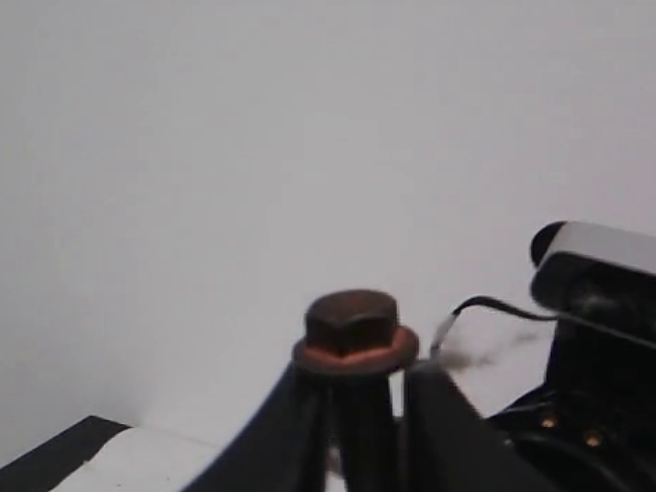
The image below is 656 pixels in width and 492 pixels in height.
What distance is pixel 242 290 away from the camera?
27.84 inches

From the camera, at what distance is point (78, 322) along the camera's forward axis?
797mm

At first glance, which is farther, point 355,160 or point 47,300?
point 47,300

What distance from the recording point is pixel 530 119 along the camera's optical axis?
551 mm

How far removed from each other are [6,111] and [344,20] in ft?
1.28

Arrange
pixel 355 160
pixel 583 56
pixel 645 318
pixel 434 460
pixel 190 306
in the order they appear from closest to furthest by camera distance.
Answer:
pixel 434 460 → pixel 645 318 → pixel 583 56 → pixel 355 160 → pixel 190 306

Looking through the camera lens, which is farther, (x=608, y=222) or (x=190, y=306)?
(x=190, y=306)

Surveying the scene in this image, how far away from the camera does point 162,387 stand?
0.79m

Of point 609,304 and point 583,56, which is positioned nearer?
point 609,304

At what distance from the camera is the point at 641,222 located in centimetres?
54.5

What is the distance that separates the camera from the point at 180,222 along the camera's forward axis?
705mm

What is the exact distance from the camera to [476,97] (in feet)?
1.84

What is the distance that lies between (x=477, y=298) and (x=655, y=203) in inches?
6.66

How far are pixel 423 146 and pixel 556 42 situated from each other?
136 millimetres

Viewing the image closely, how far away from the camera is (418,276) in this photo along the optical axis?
634 millimetres

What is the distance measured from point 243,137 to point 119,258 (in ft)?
0.69

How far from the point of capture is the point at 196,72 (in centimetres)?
64.2

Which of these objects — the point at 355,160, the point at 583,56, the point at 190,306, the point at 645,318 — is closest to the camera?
the point at 645,318

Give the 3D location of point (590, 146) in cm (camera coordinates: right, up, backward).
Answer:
(20.9, 8.0, -54.0)

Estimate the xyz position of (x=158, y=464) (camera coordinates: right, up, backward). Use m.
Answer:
(-0.184, -0.239, -0.768)

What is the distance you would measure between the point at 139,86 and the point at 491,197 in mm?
353

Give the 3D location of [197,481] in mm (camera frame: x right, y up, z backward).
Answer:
(-15, -27, -80)

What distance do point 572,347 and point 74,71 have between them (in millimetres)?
607
